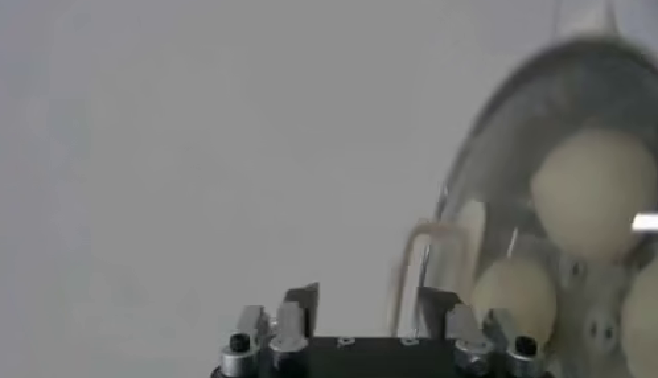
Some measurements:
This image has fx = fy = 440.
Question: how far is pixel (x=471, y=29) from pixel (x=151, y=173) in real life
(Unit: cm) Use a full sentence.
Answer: The estimated distance from pixel (x=471, y=29) to pixel (x=151, y=173) is 51.5 cm.

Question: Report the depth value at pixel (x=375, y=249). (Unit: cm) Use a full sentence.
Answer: Pixel (x=375, y=249) has a depth from the camera of 59.6 cm.

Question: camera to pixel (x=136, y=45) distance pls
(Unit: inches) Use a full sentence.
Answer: Pixel (x=136, y=45) appears at a camera distance of 23.4 in.

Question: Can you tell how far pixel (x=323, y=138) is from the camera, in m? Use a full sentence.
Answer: Pixel (x=323, y=138) has a depth from the camera of 0.611 m.

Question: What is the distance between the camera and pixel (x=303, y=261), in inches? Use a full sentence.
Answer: From the lens, pixel (x=303, y=261) is about 22.9 in away.

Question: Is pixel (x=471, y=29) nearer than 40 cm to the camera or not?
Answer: No

